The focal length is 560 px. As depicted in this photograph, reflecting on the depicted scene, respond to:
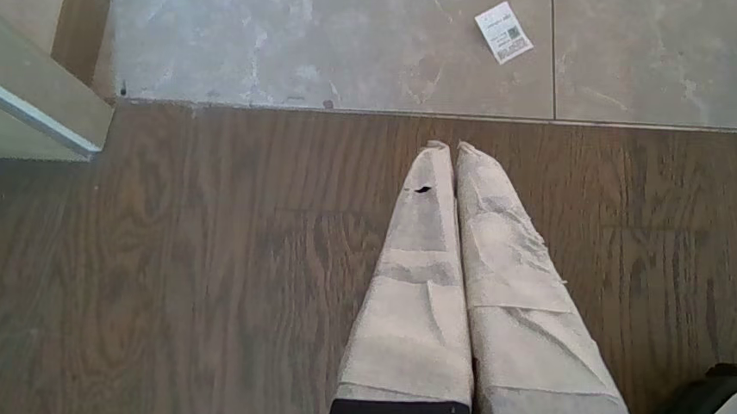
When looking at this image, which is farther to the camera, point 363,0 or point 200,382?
point 363,0

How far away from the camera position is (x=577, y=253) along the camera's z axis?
0.67m

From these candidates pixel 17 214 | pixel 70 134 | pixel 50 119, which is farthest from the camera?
pixel 17 214

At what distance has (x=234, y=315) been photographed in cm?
66.8

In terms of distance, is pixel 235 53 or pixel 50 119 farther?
pixel 235 53

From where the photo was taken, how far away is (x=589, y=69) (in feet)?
2.37

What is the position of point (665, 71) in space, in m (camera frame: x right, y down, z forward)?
(0.394, -0.180, 0.713)

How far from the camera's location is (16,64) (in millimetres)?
557

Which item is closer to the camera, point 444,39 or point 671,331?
point 671,331

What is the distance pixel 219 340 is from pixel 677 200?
22.75 inches

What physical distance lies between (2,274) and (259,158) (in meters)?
0.34

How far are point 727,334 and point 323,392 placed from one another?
472 millimetres

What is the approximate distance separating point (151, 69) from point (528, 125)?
50.7cm

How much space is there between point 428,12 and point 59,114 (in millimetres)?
472

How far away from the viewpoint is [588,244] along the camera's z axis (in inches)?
26.24

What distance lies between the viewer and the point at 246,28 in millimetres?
771

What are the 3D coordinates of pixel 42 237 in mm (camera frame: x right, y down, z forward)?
(-401, 37, 711)

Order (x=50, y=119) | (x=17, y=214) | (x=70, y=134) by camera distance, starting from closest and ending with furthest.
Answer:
(x=50, y=119), (x=70, y=134), (x=17, y=214)

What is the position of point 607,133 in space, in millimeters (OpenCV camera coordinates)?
(306, -94, 698)

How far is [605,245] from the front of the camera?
2.180 feet

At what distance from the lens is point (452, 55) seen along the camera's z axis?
2.428 feet

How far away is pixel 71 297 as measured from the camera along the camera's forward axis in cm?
69.1

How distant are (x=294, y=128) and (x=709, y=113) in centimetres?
53.8
